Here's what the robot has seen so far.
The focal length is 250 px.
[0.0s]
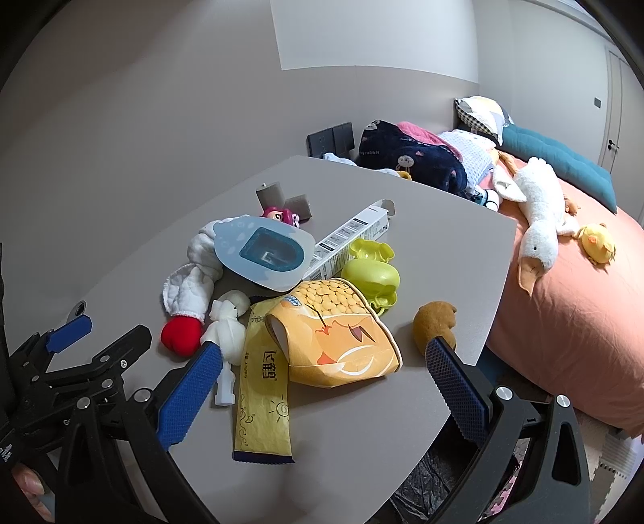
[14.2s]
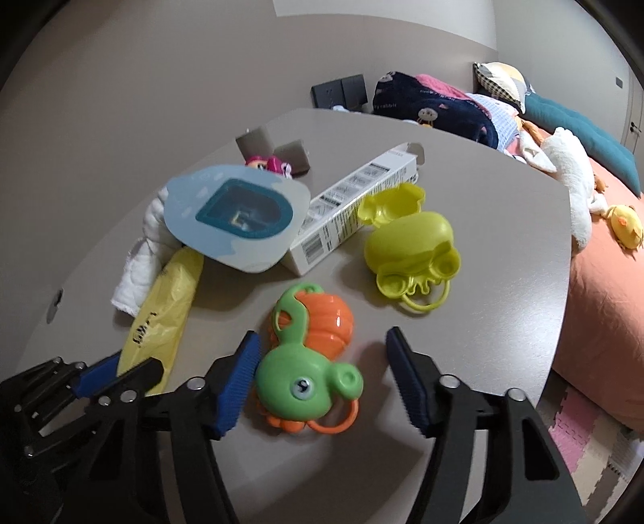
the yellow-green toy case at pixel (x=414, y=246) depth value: 5 in
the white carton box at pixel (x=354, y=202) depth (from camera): 6 in
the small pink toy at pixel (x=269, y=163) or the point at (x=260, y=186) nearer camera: the point at (x=260, y=186)
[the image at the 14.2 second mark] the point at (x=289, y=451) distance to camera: 4 in
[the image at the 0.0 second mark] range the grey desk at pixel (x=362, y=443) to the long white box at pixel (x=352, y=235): 8 in
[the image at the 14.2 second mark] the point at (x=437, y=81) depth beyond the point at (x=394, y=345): 13 in
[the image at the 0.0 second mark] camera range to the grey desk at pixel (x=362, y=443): 6 in
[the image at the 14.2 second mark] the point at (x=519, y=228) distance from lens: 6 in
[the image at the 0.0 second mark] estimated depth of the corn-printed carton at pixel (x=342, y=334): 6 in
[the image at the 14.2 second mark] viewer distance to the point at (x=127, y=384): 3 in
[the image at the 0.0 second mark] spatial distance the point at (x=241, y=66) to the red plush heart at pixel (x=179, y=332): 18 in
